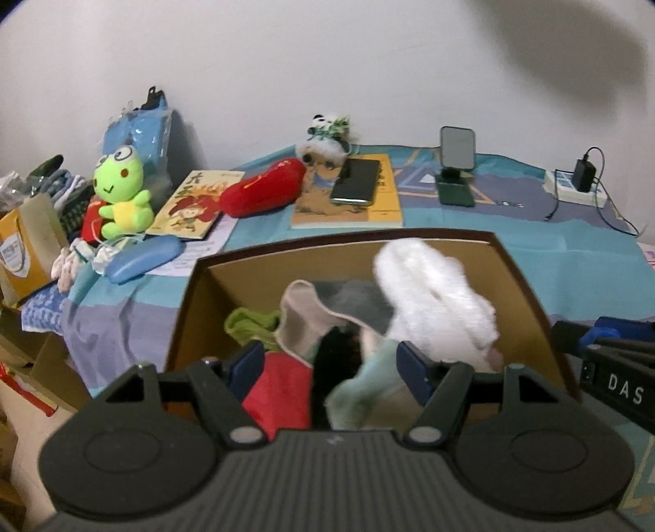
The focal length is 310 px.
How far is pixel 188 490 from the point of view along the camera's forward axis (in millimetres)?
39

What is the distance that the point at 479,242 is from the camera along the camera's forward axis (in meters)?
0.301

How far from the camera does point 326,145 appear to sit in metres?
0.562

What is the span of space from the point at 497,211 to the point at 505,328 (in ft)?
0.995

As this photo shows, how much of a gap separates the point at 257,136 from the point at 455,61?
0.456 metres

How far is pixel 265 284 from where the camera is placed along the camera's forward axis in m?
0.321

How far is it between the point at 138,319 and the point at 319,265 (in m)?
0.292

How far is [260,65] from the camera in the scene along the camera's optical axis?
0.506 m

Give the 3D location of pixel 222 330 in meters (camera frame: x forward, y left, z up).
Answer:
(0.306, 0.121, -0.064)

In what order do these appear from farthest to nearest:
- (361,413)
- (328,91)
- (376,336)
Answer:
(328,91) → (376,336) → (361,413)

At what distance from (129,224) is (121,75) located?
1.368 feet

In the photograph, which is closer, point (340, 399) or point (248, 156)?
point (340, 399)

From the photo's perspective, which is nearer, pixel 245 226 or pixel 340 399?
pixel 340 399

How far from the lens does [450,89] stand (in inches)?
19.77

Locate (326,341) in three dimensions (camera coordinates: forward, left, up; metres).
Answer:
(0.263, 0.009, -0.062)

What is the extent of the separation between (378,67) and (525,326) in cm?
52.3

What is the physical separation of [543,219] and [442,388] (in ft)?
1.811

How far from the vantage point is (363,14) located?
415 mm

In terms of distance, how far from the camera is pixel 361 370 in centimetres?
18.8

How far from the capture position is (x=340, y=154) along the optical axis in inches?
22.94

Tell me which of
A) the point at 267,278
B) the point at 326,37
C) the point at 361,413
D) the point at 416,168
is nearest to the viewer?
the point at 361,413

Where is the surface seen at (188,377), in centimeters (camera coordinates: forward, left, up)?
(8.6, 4.8, -3.5)

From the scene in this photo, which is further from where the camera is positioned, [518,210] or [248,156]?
[248,156]
